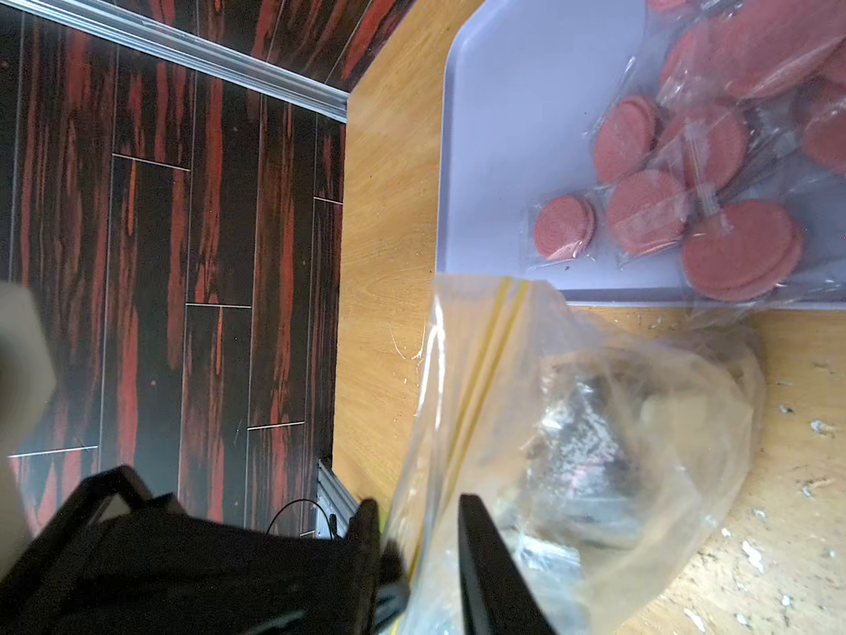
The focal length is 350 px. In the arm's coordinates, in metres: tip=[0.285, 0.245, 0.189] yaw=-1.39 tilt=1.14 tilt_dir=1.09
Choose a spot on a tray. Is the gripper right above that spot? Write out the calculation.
Tray: pixel (540, 56)
Where the gripper would land: (417, 516)
Error right in the picture ~ -0.088 m (measured parallel to the ground, though from here the point appears right of the landing spot)
Error up in the picture ~ 0.274 m
Picture right, in the arm's axes = (cos(yaw), sin(yaw)) = (cos(-1.39), sin(-1.39)) = (0.180, -0.984)
Picture up, in the arm's axes = (-sin(yaw), cos(yaw)) = (0.984, 0.180)
Move = error right * picture right + error up * picture up = -0.088 * (0.180, -0.984) + 0.274 * (0.984, 0.180) = (0.254, 0.136) m
New position = tip + move = (0.285, 0.245) + (0.254, 0.136) = (0.539, 0.381) m
Length of the move = sqrt(0.254**2 + 0.136**2) = 0.288 m
Lined up (within 0.02 m)? 0.288 >= 0.02, so no
